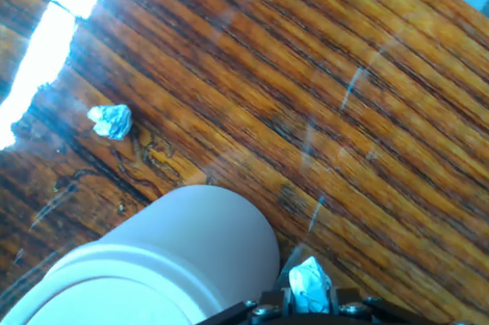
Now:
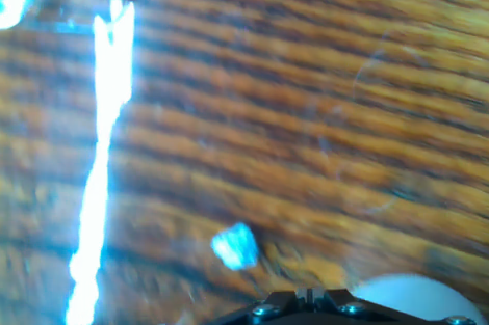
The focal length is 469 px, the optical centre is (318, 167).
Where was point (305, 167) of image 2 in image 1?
[202, 72]
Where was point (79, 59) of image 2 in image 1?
out of view
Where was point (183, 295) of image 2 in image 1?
[51, 146]
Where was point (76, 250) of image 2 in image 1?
out of view
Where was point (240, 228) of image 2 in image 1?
[122, 107]
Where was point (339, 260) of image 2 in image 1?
[205, 168]
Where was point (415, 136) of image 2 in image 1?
[309, 82]
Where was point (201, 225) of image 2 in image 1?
[87, 90]
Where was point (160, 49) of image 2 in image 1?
out of view
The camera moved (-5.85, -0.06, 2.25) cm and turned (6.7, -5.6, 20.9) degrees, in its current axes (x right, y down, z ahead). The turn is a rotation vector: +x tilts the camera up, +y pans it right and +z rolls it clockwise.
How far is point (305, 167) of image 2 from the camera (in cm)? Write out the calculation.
In image 1: (202, 72)
Lens distortion: small
Without the rotation = (202, 72) rotated by (-6.7, 5.6, -20.9) degrees = (234, 166)
Parallax in x = 234 - 305 = -71 px
Pixels from centre = 234 - 318 = -84 px
Depth = (focal length * move right - pixels from centre * move ahead) / parallax = (469 * (-5.85) - (-84) * 2.25) / (-71) = (-2743.65 - (-189)) / (-71) = -2554.65 / (-71) = 36.0 cm
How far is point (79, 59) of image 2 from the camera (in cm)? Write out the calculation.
In image 1: out of view, so can't triangulate
Depth by eye ~ 37.1 cm
